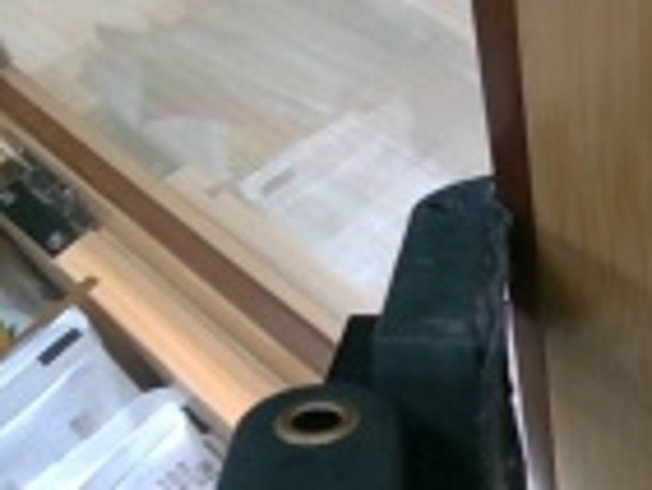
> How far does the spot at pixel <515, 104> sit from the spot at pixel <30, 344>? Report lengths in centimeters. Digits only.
17.6
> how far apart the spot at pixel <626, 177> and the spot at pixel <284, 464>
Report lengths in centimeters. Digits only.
3.4
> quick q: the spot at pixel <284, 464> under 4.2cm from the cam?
Nope.
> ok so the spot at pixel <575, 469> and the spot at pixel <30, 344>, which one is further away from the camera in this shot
spot at pixel <30, 344>
